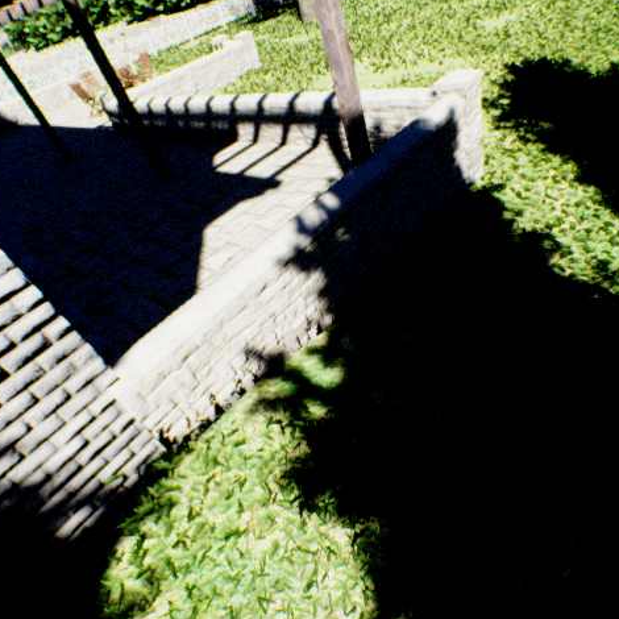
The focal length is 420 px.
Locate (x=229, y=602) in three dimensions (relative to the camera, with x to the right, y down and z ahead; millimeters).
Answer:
(-449, 1682, 2534)

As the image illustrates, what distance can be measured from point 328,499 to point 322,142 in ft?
19.1

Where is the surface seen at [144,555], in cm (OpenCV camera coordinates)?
(-96, 143, 261)

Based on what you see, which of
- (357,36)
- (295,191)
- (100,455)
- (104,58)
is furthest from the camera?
(357,36)

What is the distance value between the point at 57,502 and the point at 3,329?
3.98 ft

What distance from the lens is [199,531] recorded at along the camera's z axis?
8.85 ft

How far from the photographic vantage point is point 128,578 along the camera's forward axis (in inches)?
107

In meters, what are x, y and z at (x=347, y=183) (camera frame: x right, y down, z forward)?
(0.37, -1.21, 3.95)

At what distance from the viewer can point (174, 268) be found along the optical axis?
5442 millimetres

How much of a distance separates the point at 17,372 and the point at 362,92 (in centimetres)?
545

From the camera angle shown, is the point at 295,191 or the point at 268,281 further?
the point at 295,191

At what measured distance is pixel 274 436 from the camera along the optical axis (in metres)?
3.38

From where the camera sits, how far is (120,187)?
841 cm

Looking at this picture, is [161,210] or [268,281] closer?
[268,281]

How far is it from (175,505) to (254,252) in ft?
6.32

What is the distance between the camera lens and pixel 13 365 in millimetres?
2401

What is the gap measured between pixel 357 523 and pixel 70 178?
10.1m

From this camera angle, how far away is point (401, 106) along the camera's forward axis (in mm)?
5518

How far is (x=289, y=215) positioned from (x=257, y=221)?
17.8 inches

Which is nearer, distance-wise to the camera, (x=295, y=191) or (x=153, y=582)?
(x=153, y=582)

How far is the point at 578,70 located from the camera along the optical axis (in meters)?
8.23

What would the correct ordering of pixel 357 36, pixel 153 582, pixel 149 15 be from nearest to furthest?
1. pixel 153 582
2. pixel 357 36
3. pixel 149 15

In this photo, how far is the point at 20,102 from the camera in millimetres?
18059
